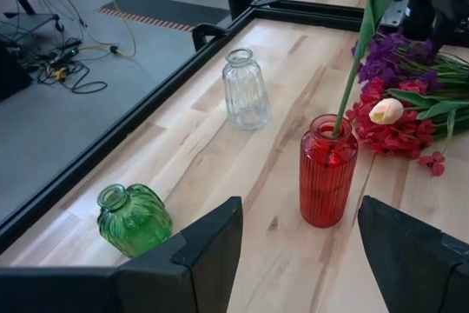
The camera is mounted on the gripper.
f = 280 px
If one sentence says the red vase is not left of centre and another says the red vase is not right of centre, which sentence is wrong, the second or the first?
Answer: the second
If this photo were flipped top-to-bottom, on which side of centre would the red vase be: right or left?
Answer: right
